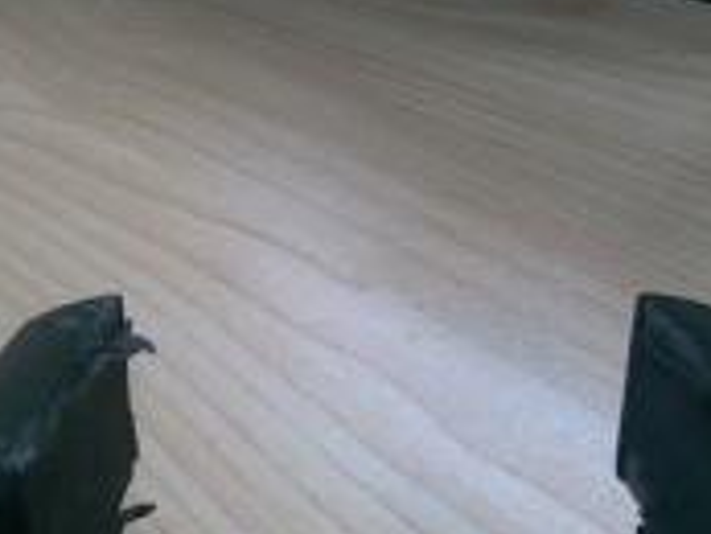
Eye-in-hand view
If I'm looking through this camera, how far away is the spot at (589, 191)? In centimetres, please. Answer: 20 cm
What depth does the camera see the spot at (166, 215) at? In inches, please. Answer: 9 in
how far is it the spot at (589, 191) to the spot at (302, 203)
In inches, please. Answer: 3 in
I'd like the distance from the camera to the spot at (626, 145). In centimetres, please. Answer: 20 cm
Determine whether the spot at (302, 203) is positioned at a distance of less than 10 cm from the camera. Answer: No
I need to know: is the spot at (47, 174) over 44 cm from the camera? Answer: No
